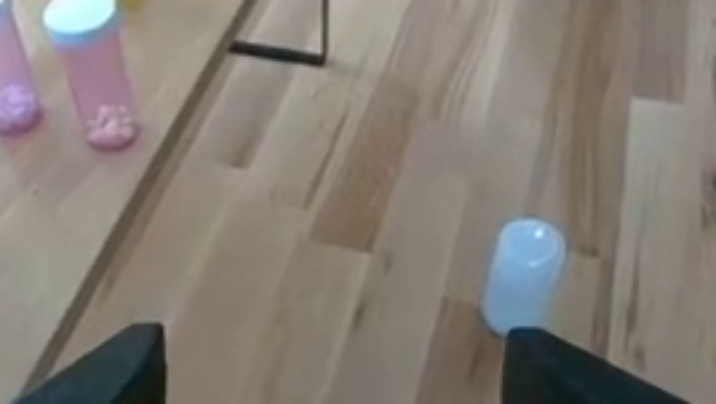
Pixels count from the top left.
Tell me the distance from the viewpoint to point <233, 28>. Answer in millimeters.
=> 406 mm.
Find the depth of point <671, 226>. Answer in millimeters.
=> 515 mm.
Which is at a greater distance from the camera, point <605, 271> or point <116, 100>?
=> Point <605, 271>.
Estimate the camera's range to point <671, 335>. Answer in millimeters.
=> 465 mm.
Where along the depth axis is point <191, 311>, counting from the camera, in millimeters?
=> 469 mm.
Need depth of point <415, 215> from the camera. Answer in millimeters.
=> 517 mm.
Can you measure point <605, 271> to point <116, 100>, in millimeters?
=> 289 mm.
